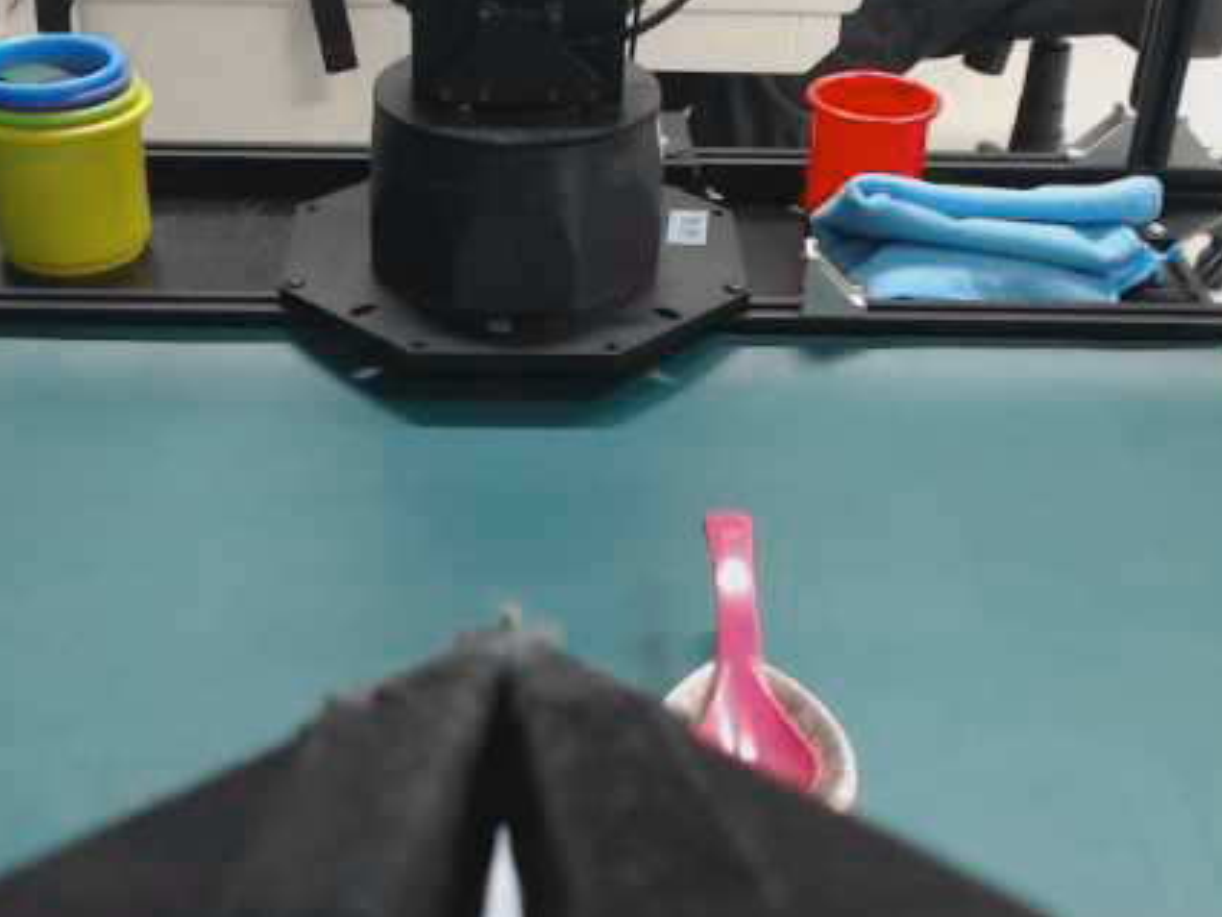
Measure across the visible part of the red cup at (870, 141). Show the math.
Physical size ≈ 5.7 cm
Endpoints: (805, 141), (926, 141)
Size in pixels = 926 - 805 = 121 px
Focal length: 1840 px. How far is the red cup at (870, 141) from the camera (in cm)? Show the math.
Distance = focal length · physical size / size in pixels = 1840 · 5.7 / 121 = 86.7 cm
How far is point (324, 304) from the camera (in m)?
0.73
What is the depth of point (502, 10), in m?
0.65
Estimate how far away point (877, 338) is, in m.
0.76
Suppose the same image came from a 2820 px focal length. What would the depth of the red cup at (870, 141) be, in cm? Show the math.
Distance = focal length · physical size / size in pixels = 2820 · 5.7 / 121 = 132.8 cm
